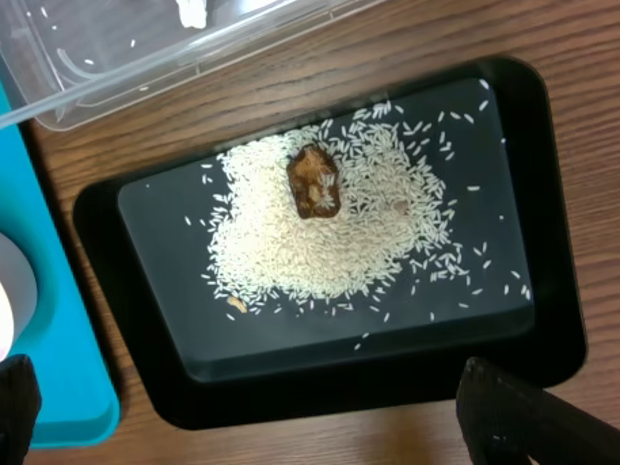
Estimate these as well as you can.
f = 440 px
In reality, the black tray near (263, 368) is 0.188 metres wide.
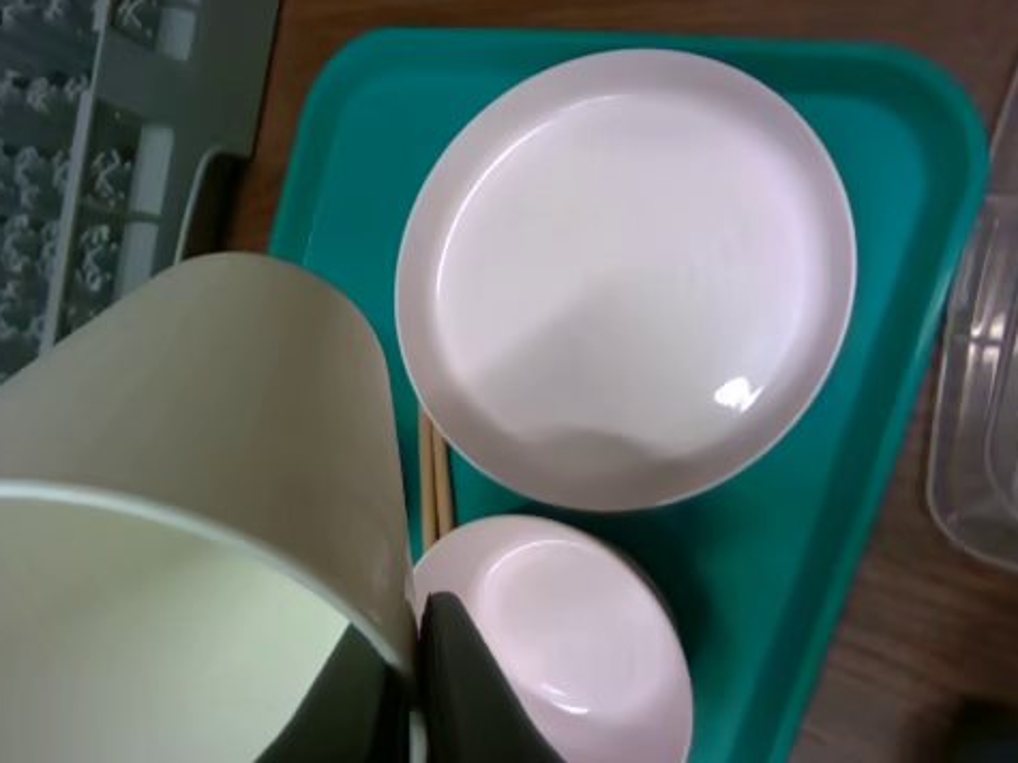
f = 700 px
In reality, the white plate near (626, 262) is 0.184 metres wide.
